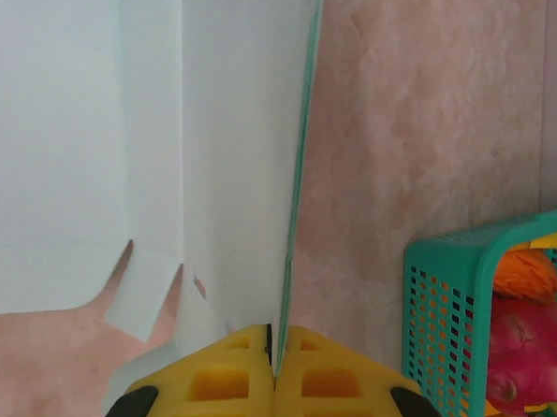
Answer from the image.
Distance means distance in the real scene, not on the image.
**Question:** Distance from pixel (132, 171) to pixel (399, 46)?
**Answer:** 9.4 inches

**Question:** How far is pixel (399, 46) from me, looking through this camera?
**Answer:** 12.2 inches

**Question:** Is distance camera to pixel (429, 40) smaller than 5.7 inches?
**Answer:** Nope

**Question:** How distant is pixel (441, 387) from pixel (527, 168)?
**Answer:** 10.6 inches

**Question:** At what distance from the camera does pixel (441, 387) appear?
**Answer:** 11.9 inches

**Question:** Need depth of pixel (5, 177) from the camera.
**Answer:** 7.5 inches

**Question:** What's the distance to pixel (45, 40) from the camera position?
**Answer:** 7.4 inches

**Question:** I'm wondering how far pixel (5, 177) is from pixel (45, 40).
**Answer:** 2.9 inches

